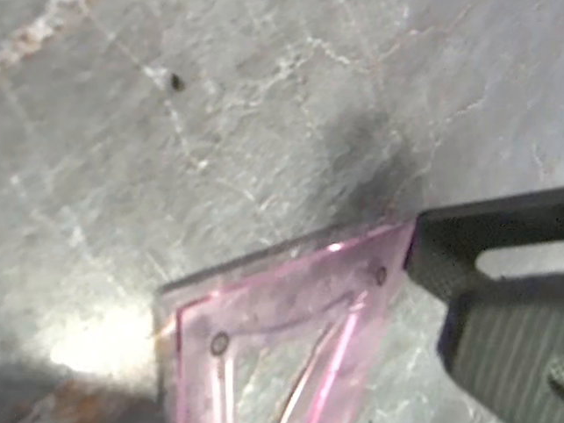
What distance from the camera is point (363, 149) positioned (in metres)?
0.127

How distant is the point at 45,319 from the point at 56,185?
0.018 m

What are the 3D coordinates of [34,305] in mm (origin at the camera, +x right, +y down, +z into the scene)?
(-34, 12, 77)

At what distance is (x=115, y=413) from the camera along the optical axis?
0.298 ft

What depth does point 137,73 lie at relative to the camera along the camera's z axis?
0.082 m

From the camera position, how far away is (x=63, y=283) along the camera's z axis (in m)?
0.080

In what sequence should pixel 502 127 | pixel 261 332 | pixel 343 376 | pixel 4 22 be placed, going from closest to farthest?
pixel 4 22 → pixel 261 332 → pixel 343 376 → pixel 502 127

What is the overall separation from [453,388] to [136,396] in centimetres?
10.8

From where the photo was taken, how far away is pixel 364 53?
0.122 meters

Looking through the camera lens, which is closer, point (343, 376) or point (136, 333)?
point (136, 333)

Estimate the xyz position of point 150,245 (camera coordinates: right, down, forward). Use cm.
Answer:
(-2.1, 0.5, 9.0)

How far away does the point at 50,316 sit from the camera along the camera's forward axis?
79 millimetres

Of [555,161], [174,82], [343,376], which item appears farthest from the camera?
[555,161]

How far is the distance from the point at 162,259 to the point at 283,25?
1.71 inches

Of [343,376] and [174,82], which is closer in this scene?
[174,82]

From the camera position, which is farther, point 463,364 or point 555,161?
point 555,161

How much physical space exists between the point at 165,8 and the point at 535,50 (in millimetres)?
130

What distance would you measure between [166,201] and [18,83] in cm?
2.9

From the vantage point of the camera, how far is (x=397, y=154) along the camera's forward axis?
5.39 inches

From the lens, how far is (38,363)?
7.9cm

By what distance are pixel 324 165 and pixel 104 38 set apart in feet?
0.177

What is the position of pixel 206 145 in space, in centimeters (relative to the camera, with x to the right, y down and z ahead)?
(-1.3, -1.0, 9.5)

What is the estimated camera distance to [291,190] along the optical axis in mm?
113
